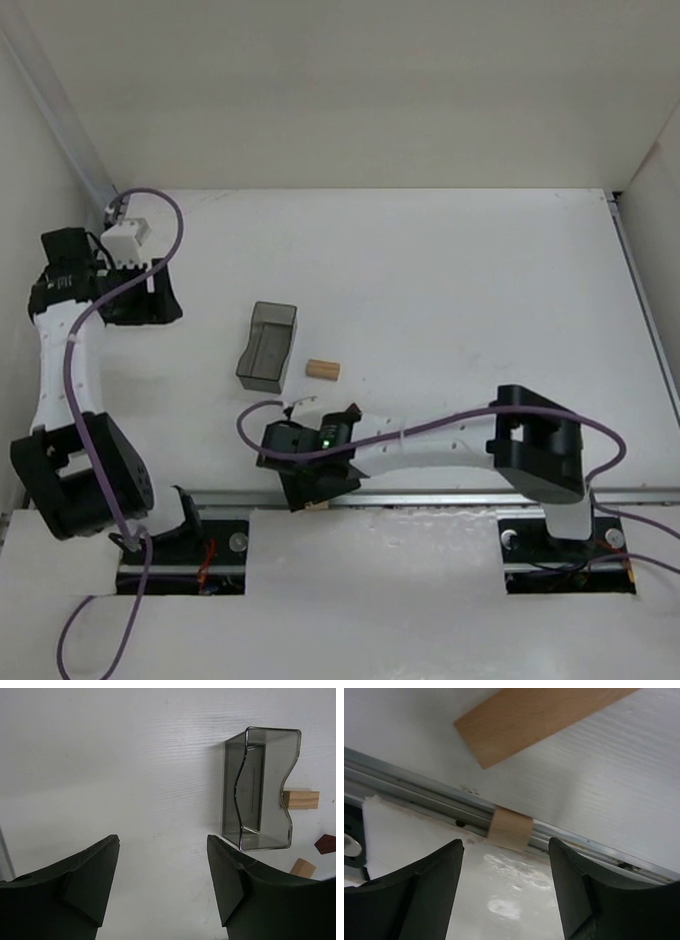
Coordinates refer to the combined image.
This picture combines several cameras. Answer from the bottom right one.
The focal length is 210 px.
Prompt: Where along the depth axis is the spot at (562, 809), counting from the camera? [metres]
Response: 0.145 metres

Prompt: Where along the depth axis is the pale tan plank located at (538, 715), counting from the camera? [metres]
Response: 0.101 metres

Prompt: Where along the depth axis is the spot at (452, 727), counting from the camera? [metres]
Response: 0.122 metres

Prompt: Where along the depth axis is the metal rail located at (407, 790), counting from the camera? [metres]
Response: 0.168 metres

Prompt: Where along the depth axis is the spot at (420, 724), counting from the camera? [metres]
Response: 0.123 metres

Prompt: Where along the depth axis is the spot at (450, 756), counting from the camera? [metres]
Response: 0.132 metres

